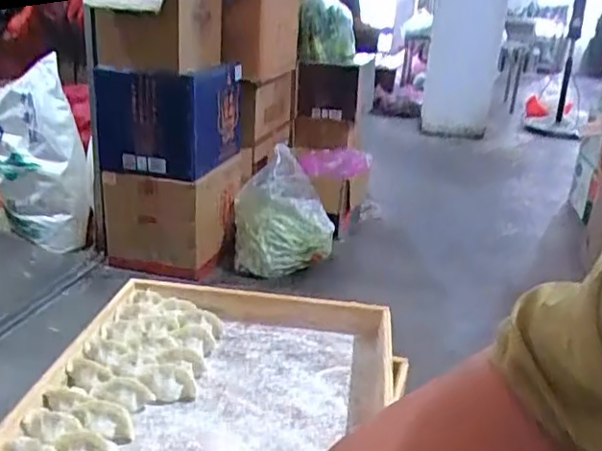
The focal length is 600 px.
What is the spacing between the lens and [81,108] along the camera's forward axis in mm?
1799

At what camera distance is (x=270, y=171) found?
169.0 centimetres

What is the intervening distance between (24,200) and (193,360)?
1239 mm

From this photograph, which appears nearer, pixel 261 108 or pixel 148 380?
pixel 148 380

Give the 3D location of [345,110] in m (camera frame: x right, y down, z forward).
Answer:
(0.157, -0.407, 2.130)

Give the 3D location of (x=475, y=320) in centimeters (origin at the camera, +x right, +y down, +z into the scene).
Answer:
(49.1, 26.8, 168.6)

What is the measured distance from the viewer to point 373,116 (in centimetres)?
232.0

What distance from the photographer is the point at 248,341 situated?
0.738 metres

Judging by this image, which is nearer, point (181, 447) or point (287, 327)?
point (181, 447)

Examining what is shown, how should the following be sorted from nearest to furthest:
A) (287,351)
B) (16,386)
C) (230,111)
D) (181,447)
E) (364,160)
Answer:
(181,447), (287,351), (16,386), (230,111), (364,160)

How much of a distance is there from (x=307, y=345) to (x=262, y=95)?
0.998m

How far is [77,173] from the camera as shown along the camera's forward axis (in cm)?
175.4

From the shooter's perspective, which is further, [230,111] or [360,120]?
[360,120]

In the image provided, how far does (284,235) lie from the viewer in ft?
5.379

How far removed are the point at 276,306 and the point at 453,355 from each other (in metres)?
1.022

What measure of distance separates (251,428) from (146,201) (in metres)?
1.099

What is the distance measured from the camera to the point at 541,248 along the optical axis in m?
2.039

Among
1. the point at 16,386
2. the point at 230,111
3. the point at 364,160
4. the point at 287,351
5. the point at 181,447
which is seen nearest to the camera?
the point at 181,447

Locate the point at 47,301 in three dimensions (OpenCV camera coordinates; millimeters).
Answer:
(-610, 184, 1447)

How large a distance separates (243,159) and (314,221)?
26.8cm

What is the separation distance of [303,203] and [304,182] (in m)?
0.107

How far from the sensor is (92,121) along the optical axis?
1777 mm

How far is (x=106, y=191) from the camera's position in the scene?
1548 mm
